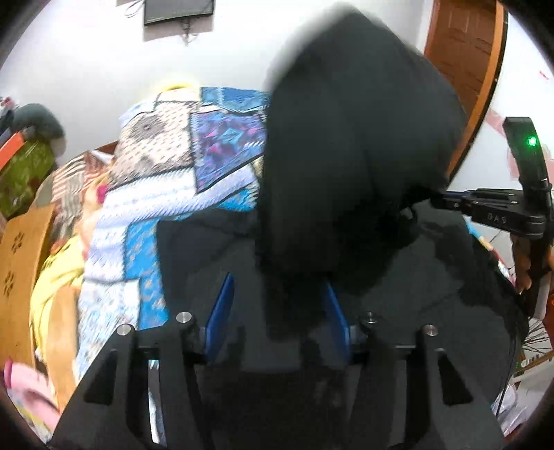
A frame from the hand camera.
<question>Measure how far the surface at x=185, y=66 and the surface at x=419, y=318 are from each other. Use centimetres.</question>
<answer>145.1 cm</answer>
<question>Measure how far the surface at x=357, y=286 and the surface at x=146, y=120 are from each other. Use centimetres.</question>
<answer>55.8 cm</answer>
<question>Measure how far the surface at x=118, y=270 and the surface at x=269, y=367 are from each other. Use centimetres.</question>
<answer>27.5 cm</answer>
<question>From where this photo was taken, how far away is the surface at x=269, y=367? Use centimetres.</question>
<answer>17.4 cm</answer>
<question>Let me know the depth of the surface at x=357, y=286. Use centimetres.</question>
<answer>21.8 cm</answer>
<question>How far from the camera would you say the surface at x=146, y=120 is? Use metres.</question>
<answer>0.407 m</answer>
